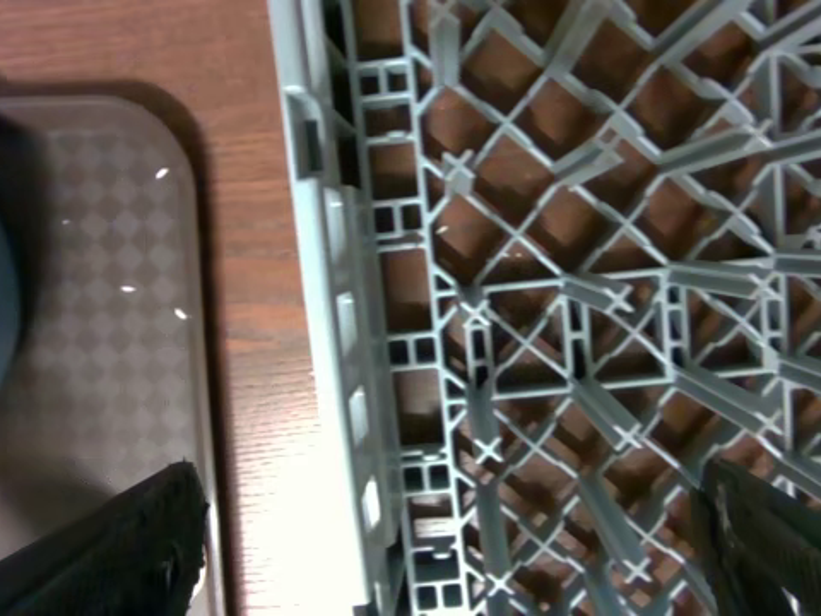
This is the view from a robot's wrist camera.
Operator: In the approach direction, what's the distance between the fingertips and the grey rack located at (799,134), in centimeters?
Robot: Around 18.5 cm
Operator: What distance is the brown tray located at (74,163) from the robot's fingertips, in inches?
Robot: Around 11.5 in
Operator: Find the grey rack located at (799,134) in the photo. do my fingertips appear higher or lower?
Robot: Lower
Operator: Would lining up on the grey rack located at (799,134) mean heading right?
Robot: Yes
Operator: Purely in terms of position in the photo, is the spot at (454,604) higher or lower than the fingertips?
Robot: Lower
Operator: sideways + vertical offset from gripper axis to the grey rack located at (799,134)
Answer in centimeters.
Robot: Right 16.0 cm, up 3.9 cm
